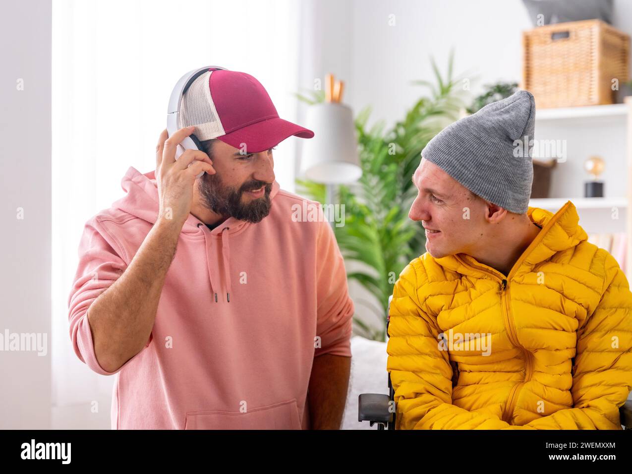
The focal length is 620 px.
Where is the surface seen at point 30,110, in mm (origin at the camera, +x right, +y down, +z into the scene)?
(-549, -242, 1191)

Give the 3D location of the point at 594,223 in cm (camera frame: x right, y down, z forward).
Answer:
(143, -7, 316)

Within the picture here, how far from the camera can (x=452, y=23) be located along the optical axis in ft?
11.7

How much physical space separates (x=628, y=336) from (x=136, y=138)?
169 cm

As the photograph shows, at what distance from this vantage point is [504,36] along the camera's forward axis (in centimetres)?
342

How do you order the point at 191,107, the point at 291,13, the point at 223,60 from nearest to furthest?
the point at 191,107 → the point at 223,60 → the point at 291,13

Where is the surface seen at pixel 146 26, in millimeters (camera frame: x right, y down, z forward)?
(-615, -767, 2254)

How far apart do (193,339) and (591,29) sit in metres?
2.49

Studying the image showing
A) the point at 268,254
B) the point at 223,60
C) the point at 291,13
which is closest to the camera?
the point at 268,254

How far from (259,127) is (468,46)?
8.91 ft

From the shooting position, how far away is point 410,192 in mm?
3482

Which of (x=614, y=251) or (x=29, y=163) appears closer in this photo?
(x=29, y=163)

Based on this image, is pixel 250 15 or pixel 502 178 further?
pixel 250 15

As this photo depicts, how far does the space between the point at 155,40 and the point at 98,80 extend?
1.02ft

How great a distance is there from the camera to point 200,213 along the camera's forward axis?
1.26 m

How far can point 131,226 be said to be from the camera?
47.6 inches

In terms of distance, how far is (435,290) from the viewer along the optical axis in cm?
119

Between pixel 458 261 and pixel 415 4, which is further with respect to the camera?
pixel 415 4

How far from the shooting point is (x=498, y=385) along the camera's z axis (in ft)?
3.82

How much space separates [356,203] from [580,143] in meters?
1.20

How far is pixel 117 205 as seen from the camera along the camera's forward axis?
4.09 feet

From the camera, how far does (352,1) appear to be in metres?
3.85
